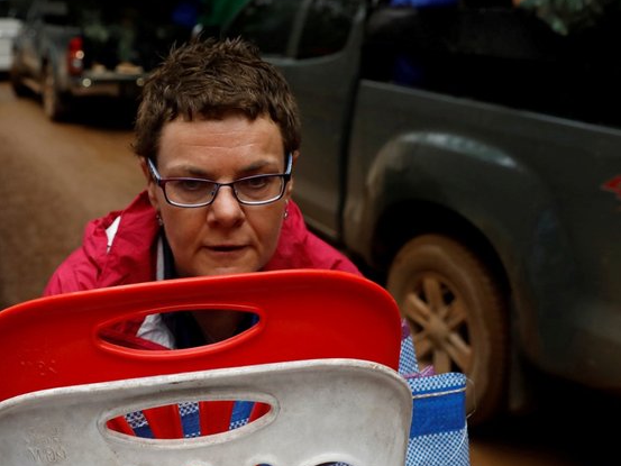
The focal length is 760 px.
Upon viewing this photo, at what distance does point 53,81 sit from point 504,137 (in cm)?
925

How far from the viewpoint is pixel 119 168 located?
8.32 m

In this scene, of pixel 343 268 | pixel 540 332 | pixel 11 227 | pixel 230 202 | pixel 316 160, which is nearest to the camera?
pixel 230 202

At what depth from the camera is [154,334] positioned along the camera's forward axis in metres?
1.46

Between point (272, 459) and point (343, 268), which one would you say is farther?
point (343, 268)

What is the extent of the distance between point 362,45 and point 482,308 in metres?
1.66

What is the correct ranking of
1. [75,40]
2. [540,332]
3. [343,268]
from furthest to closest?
[75,40]
[540,332]
[343,268]

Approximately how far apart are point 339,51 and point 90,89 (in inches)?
262

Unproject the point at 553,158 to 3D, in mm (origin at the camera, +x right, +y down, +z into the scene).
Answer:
(882, -272, 2901)

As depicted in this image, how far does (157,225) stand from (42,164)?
7586 millimetres

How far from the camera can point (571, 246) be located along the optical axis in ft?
9.38

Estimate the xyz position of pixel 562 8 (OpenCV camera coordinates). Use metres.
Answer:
(0.90, -0.81, 2.85)

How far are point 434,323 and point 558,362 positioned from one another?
75cm

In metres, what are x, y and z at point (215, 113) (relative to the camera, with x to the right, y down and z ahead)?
(-0.18, -0.22, 1.41)

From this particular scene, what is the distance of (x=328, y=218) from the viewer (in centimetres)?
460

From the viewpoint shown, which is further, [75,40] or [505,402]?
[75,40]

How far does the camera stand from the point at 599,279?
2.79 meters

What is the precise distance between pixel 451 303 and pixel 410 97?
990mm

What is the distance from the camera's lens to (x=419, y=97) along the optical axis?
11.8 ft

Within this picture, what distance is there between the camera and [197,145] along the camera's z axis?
140 cm

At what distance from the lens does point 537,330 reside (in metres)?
3.00

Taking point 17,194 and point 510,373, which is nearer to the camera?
point 510,373

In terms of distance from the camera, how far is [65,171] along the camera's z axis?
8.28m
